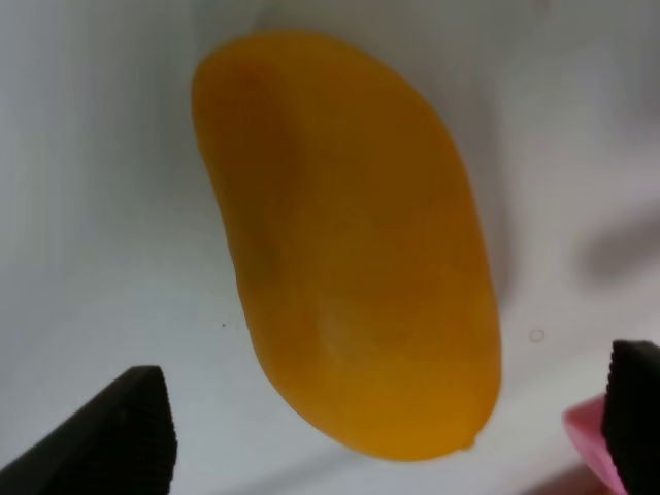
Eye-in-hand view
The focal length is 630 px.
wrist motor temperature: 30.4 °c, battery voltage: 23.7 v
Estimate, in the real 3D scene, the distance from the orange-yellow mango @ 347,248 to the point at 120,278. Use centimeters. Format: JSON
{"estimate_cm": 8.7}
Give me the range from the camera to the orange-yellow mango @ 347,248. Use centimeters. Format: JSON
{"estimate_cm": 16.0}
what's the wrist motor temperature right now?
30.4 °c
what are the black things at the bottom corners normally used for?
they look like gripper fingers, which are used for grabbing and holding objects.
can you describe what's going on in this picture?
a smooth, rounded orange-yellow object that looks like a mango is lying on a pale surface. dark gripper tips poke in at the lower left and lower right corners. there's also something pink partly visible near the bottom right.
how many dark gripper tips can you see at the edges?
two
